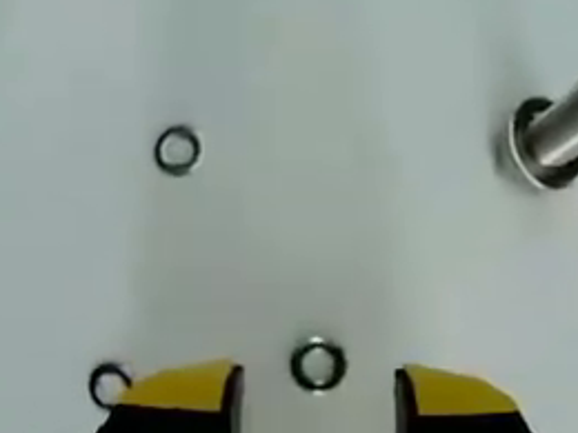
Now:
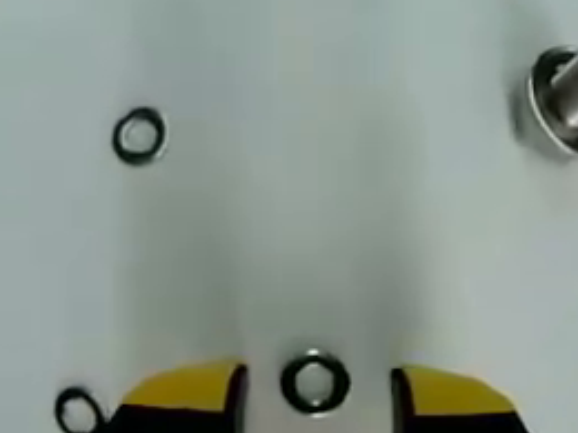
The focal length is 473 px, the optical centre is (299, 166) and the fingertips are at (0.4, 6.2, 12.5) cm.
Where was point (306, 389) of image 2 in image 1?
[310, 371]
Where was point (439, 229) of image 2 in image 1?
[426, 247]
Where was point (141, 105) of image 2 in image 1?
[178, 123]
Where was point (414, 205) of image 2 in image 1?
[407, 225]
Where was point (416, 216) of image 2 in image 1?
[408, 234]
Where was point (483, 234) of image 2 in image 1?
[464, 252]
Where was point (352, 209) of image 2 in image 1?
[354, 226]
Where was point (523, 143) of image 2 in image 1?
[502, 176]
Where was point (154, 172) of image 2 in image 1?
[187, 182]
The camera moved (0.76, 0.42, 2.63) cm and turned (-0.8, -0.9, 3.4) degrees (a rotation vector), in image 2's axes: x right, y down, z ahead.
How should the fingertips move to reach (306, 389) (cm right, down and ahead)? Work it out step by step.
Match in image 1: (310, 371)
Lens distortion: noticeable, but triangulation still works here
Corrected for the turn = (310, 371) rotated by (0.8, 0.9, -3.4) degrees = (329, 362)
Parallax in y = 362 - 389 = -27 px
Pixels from centre = 362 - 166 = 196 px
Depth = (focal length * move down - pixels from centre * move ahead) / parallax = (473 * 0.42 - 196 * 2.63) / (-27) = (198.66 - 515.48) / (-27) = -316.82 / (-27) = 11.7 cm
Right of the camera ~ 0.2 cm
Down from the camera ~ 6.0 cm
Offset = (right, down, depth) - fingertips = (0.2, 6.0, 11.7) - (0.4, 6.2, 12.5) = (-0.2, -0.2, -0.8) cm
Would the fingertips close on that exact spot? yes
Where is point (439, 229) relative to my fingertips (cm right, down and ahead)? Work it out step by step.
Match in image 1: (426, 247)
Lens distortion: small
Corrected for the turn = (426, 247) rotated by (0.8, 0.9, -3.4) degrees = (438, 233)
Parallax in y = 233 - 229 = 4 px, too small to triangulate
Depth ~ 13.4 cm
Right of the camera ~ 4.1 cm
Down from the camera ~ 1.9 cm
Offset = (right, down, depth) - fingertips = (4.1, 1.9, 13.4) - (0.4, 6.2, 12.5) = (3.7, -4.3, 0.9) cm
Would the fingertips close on that exact spot? no
